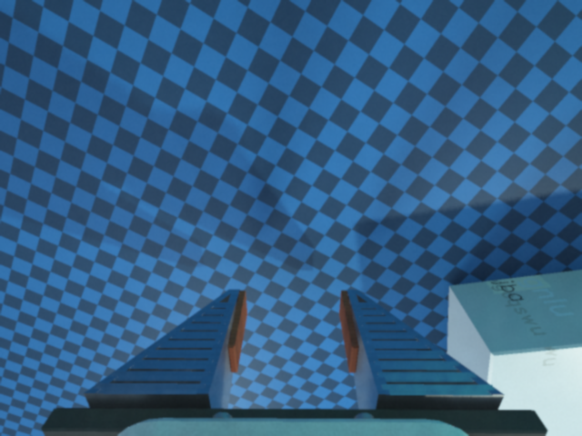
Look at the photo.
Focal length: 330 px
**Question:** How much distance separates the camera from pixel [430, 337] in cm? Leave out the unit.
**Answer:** 16.3

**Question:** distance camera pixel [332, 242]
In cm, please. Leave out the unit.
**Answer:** 14.0

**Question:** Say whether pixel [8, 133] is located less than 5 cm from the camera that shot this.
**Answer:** nope

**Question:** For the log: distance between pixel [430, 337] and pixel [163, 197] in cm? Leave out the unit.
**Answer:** 13.9

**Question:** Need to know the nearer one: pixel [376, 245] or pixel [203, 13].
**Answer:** pixel [203, 13]

